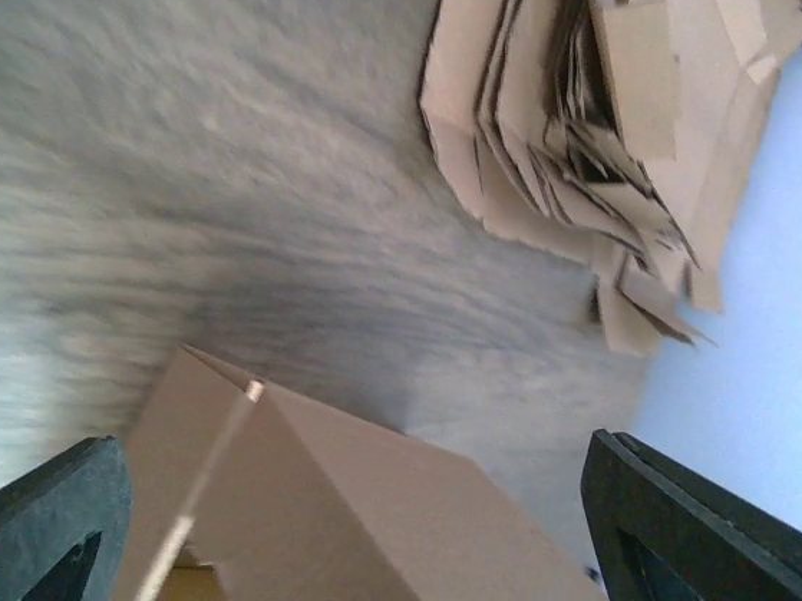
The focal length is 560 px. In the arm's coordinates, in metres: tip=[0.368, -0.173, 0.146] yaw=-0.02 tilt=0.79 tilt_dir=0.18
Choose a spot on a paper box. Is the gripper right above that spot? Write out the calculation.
Paper box: at (307, 501)
Where the gripper would land: (70, 283)
Gap right in the picture: about 0.026 m
Gap up in the picture: about -0.050 m
Picture right, in the arm's axes = (cos(yaw), sin(yaw)) = (cos(-0.02), sin(-0.02)) = (1.000, -0.020)
Picture up, in the arm's axes = (-sin(yaw), cos(yaw)) = (0.020, 1.000)
Move = gap right * picture right + gap up * picture up = 0.026 * (1.000, -0.020) + (-0.050) * (0.020, 1.000) = (0.025, -0.051) m
Target = tip + move = (0.368, -0.173) + (0.025, -0.051) = (0.393, -0.224) m
Length of the move = sqrt(0.025^2 + (-0.051)^2) = 0.057 m
Lined up (within 0.02 m)? 0.057 >= 0.02, so no
